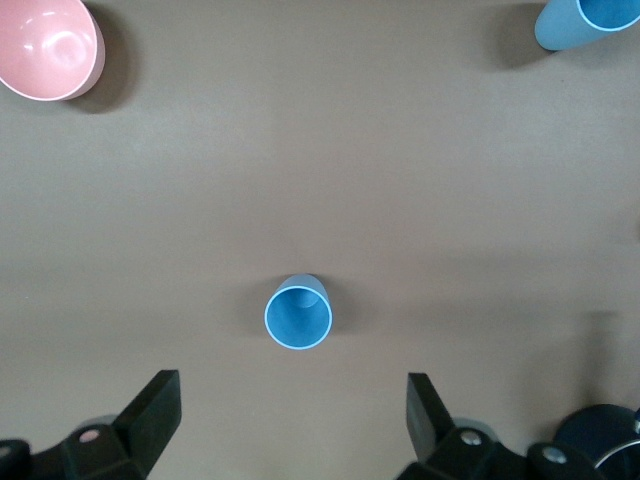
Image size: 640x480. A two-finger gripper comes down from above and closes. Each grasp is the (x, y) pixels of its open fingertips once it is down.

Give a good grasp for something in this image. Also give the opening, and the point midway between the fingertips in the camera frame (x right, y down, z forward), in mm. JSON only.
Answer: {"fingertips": [[263, 305], [335, 318]], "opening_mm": 90, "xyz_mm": [-28, 86, 471]}

